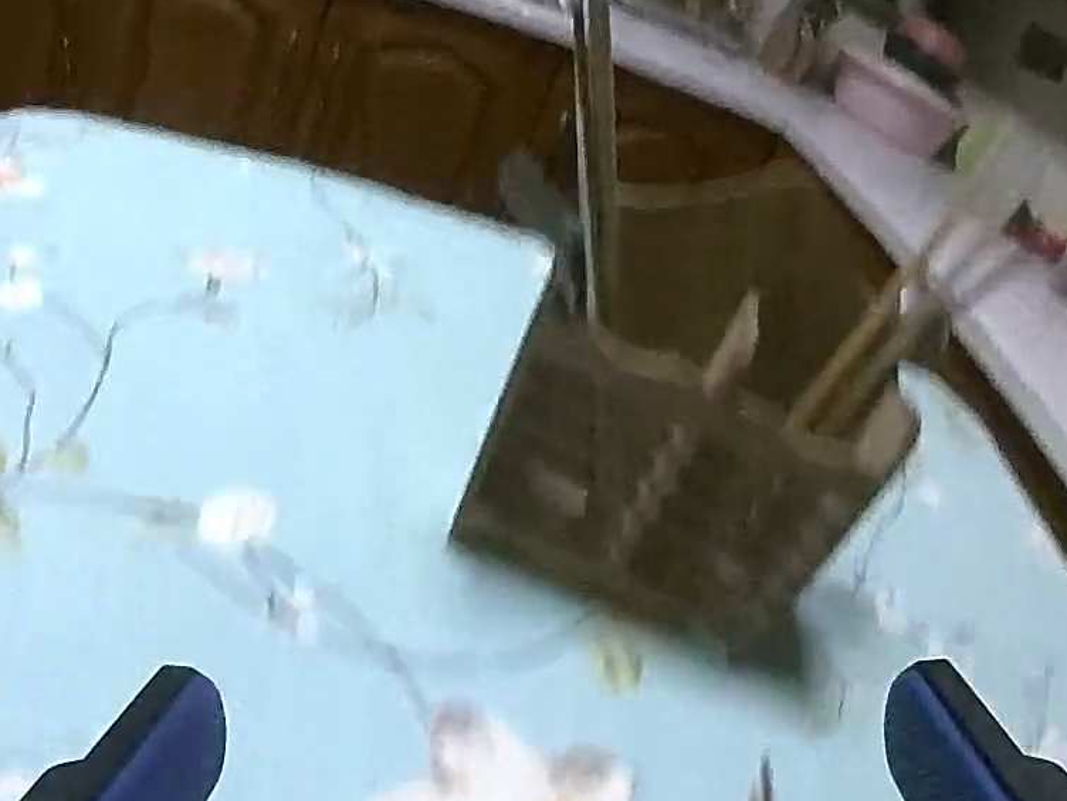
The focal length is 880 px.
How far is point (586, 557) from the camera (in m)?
0.35
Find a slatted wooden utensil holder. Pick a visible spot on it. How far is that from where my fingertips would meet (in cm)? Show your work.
Where the fingertips would meet: at (546, 657), depth ≈ 13.1 cm
Slatted wooden utensil holder: at (632, 479), depth ≈ 33.0 cm
Ahead = object depth - fingertip depth = 33.0 - 13.1 = 19.9 cm
Right of the fingertips ≈ 3.2 cm
Down from the fingertips ≈ -1.6 cm
Straight-line distance = sqrt(ahead^2 + right^2 + down^2) = sqrt(19.9^2 + 3.2^2 + (-1.6)^2) = 20.2 cm
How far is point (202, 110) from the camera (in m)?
1.19
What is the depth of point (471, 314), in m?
0.51
